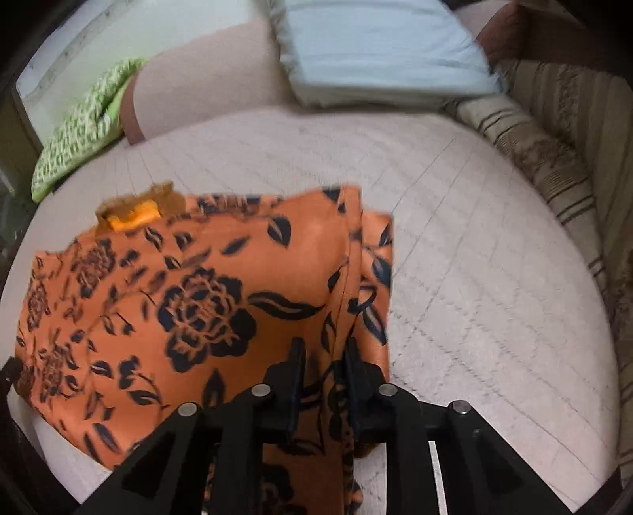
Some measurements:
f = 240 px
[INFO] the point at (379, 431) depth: 6.6 cm
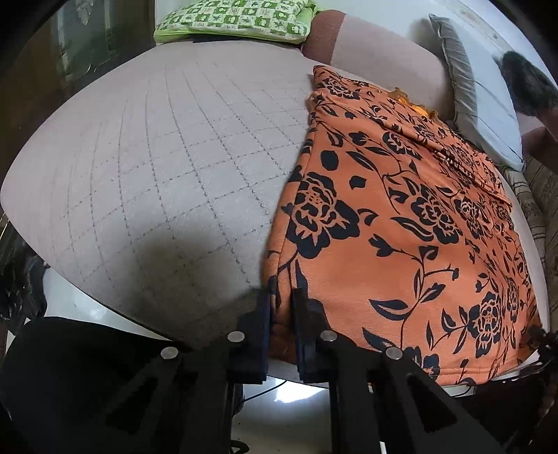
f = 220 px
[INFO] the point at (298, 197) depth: 14.8 cm
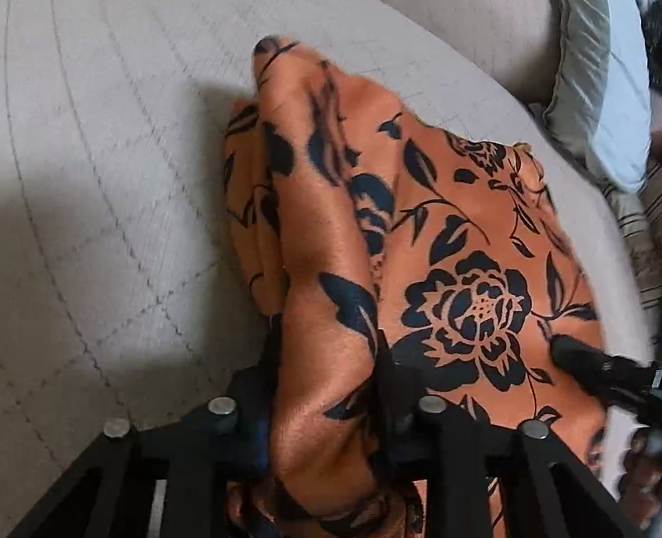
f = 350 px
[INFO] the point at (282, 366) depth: 9.3 cm
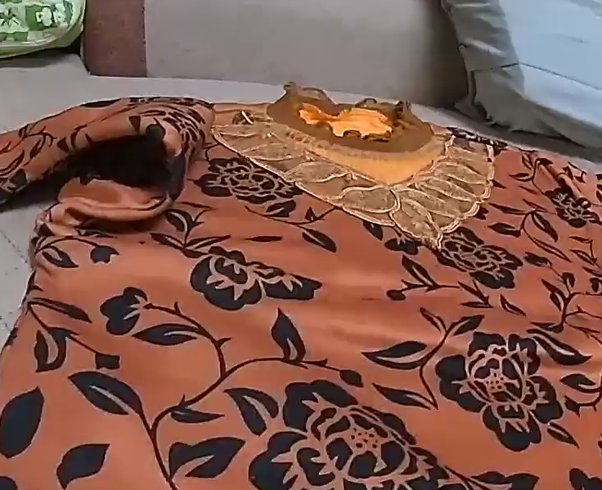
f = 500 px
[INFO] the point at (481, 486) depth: 17.9 cm
